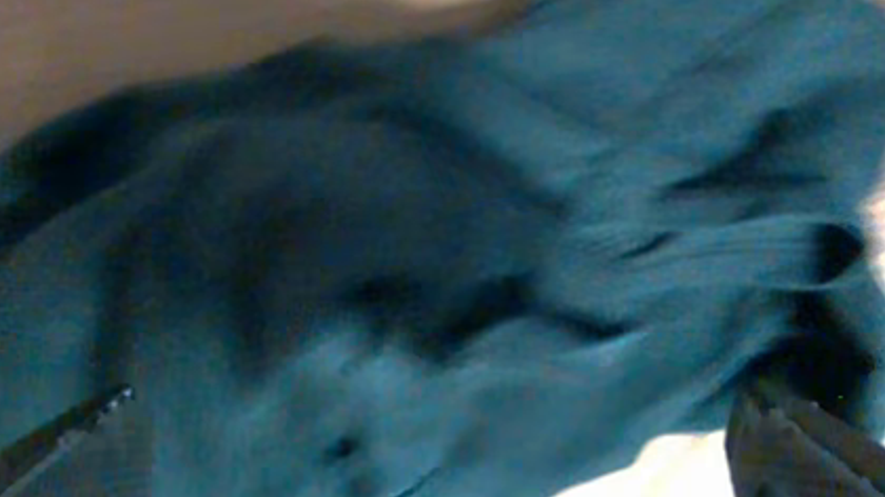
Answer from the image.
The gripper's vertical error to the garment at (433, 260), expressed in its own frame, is 0.04 m down.
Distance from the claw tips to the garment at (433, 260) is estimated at 0.11 m.
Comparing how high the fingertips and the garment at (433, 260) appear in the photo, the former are lower.
